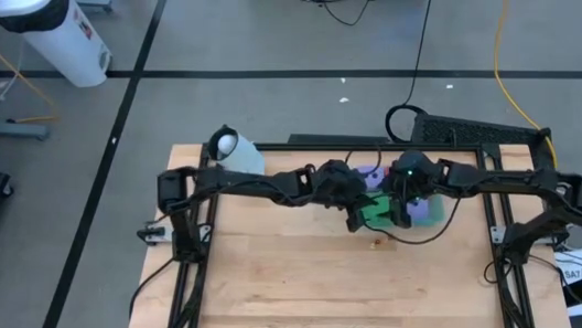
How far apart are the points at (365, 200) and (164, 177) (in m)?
0.479
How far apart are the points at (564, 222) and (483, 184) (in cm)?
19.0
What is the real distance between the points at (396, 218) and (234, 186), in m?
0.395
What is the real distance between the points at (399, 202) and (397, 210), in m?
0.038
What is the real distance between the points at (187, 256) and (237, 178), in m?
0.349
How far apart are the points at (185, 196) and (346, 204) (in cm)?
37.8
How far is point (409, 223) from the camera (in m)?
0.900
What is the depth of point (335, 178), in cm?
78.3
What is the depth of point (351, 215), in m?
0.876
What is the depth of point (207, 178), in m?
0.696
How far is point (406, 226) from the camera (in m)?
0.895
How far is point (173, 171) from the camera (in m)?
0.718
